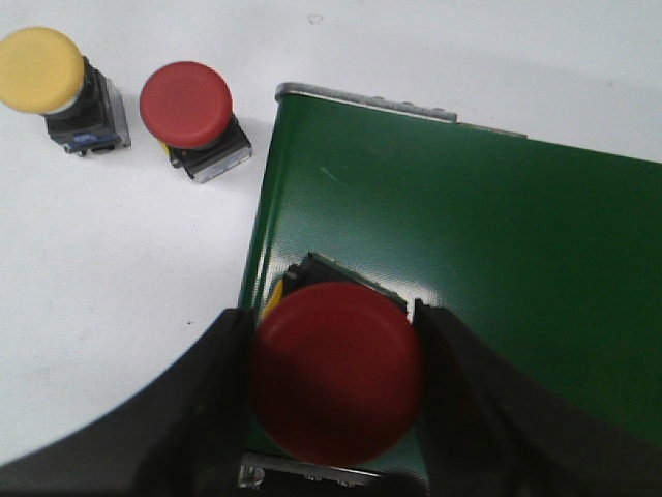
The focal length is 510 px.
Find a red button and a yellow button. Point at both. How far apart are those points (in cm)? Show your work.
Red button: pixel (184, 97), depth ≈ 21.7 cm
Yellow button: pixel (42, 67), depth ≈ 21.4 cm
Gap in the image plane ≈ 5.9 cm
Depth gap = 21.7 - 21.4 = 0.3 cm
Straight-line distance = √(gap in the image plane² + depth gap²) = √(5.9² + 0.3²) = 5.9 cm
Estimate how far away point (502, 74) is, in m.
0.308
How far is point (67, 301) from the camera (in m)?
0.275
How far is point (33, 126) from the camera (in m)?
0.286
